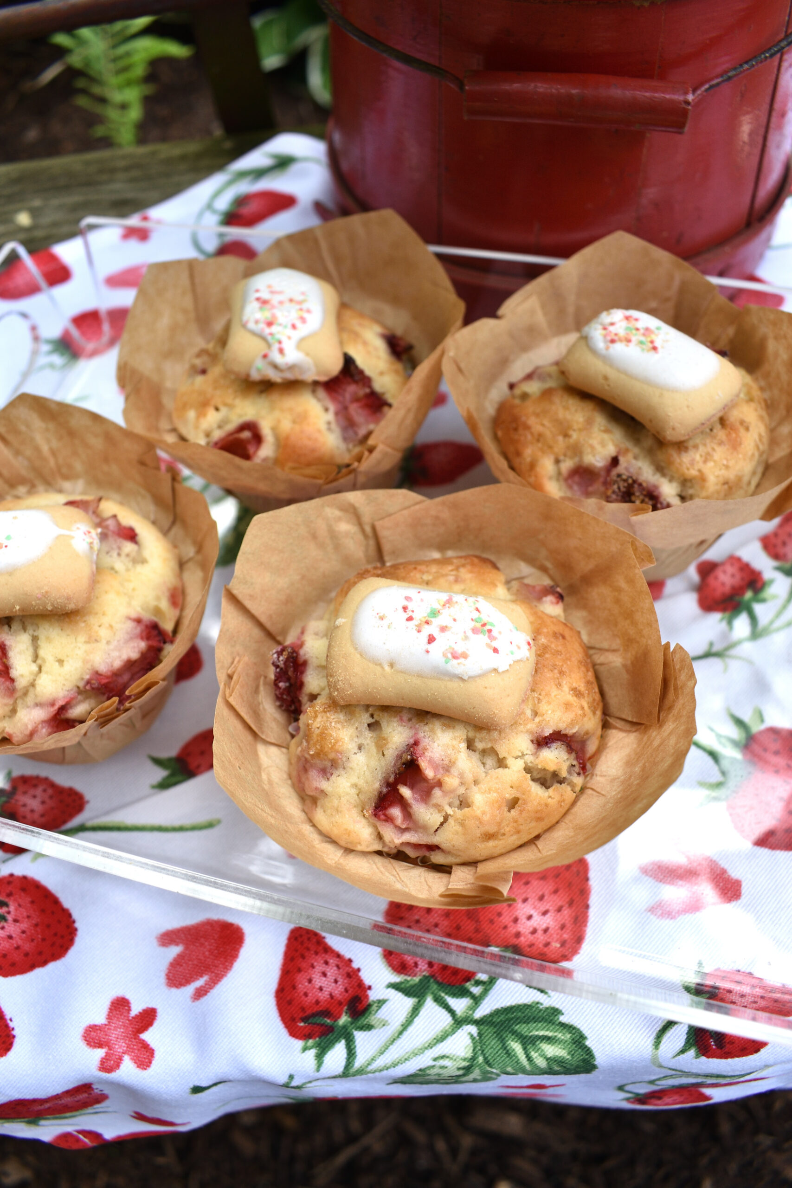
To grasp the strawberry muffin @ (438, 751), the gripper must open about 7.2 cm.
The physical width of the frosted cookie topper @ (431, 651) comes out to 2.6 cm.
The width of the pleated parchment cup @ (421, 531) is 11.5 cm.
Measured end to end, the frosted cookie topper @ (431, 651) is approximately 4.5 cm.
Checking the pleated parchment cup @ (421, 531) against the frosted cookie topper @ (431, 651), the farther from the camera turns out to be the pleated parchment cup.
